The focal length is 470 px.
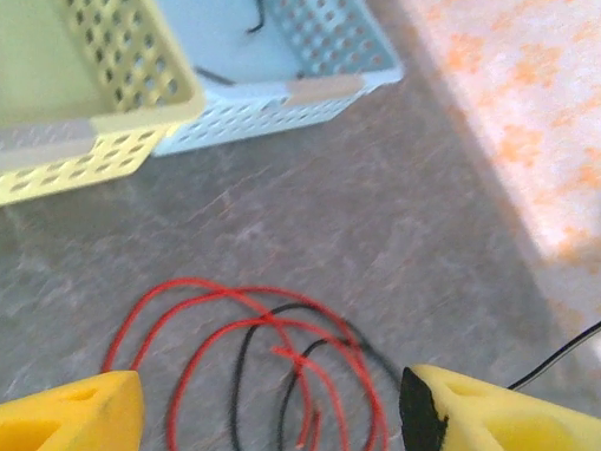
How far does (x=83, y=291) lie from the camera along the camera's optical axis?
0.786 feet

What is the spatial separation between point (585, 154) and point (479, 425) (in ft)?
1.88

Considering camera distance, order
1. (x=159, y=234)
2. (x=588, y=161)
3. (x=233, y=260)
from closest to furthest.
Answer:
(x=159, y=234) → (x=233, y=260) → (x=588, y=161)

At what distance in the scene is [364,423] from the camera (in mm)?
317

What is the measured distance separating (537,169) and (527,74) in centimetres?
11.4

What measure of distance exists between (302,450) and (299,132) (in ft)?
0.81

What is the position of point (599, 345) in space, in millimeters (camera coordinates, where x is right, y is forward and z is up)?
(349, 570, -140)

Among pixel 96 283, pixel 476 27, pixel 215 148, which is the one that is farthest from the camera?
pixel 476 27

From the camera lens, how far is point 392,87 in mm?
533

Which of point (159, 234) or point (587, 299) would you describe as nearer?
point (159, 234)

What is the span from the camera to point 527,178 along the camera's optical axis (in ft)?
1.95

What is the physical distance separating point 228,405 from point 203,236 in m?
0.10

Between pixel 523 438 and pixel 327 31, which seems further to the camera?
pixel 327 31

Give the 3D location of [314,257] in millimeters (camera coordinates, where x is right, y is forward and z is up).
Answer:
(10, 352, -24)

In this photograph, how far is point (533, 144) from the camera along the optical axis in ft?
1.91

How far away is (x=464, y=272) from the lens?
0.46 m

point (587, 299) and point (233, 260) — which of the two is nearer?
point (233, 260)

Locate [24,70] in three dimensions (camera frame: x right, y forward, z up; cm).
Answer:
(-16.4, 26.2, 9.2)

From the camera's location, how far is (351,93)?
13.06 inches

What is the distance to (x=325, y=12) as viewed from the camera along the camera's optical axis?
40.6cm

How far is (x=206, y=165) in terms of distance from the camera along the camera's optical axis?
0.32 m

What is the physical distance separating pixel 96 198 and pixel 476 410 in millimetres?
245

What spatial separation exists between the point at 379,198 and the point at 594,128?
0.942 ft
